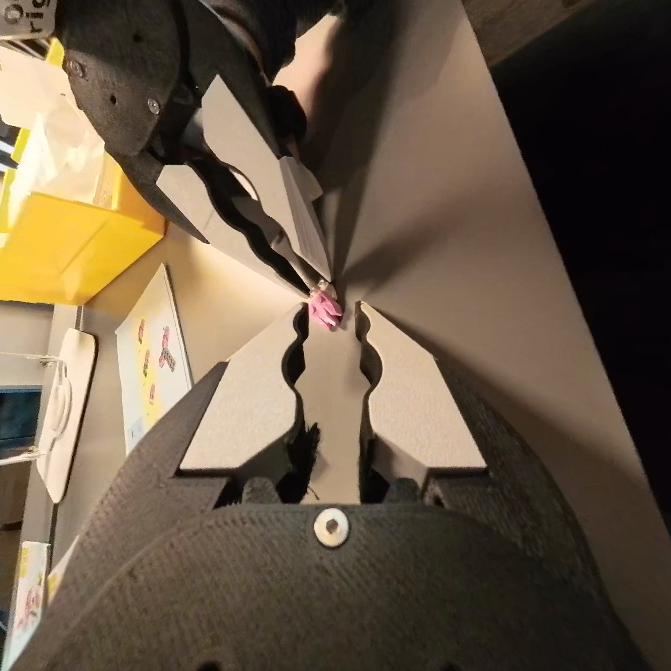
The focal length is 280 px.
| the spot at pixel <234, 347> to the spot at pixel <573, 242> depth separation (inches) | 4 |
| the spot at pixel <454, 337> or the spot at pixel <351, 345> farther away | spot at pixel <351, 345> |
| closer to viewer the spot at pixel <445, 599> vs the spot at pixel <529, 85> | spot at pixel <445, 599> |
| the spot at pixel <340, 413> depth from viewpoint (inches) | 6 |
